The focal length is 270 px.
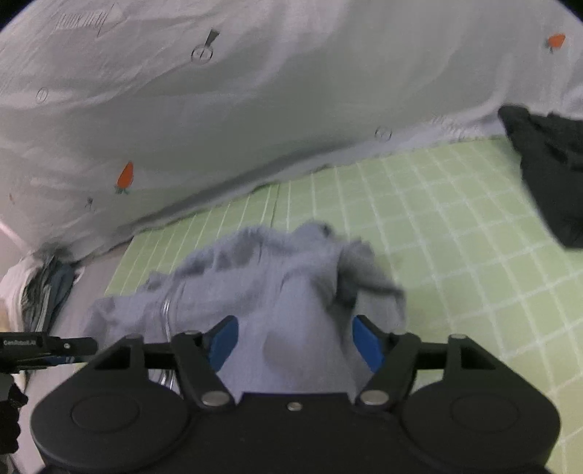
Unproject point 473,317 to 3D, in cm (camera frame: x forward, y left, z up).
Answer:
(19.5, -15.1, -5.5)

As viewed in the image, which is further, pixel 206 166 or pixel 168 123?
pixel 206 166

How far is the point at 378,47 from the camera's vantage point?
0.279 m

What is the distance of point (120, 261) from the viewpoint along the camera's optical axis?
0.460m

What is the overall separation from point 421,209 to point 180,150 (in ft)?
1.167

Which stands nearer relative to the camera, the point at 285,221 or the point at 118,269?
the point at 285,221

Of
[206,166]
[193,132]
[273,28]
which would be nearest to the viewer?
[273,28]

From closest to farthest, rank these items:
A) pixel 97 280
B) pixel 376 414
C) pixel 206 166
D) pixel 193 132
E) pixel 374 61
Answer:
pixel 376 414 < pixel 374 61 < pixel 193 132 < pixel 206 166 < pixel 97 280

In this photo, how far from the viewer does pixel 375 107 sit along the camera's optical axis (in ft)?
1.172

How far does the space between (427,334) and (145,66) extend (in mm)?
451

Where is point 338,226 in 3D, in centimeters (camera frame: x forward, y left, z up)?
(32.3, -4.9, 3.2)

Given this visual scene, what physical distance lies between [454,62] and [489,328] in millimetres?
381

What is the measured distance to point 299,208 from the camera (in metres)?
0.375

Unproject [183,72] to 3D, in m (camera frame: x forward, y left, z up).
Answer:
(0.277, 0.153, 0.240)

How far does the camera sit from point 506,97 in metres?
0.314

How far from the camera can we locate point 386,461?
0.037 metres

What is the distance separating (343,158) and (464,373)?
15.84 inches

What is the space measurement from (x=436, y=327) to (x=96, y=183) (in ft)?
1.817

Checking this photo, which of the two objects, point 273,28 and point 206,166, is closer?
point 273,28

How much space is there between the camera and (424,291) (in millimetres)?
230

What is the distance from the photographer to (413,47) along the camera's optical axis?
27.6 centimetres

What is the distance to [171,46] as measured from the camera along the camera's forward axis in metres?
0.247

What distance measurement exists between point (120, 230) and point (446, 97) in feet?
2.201
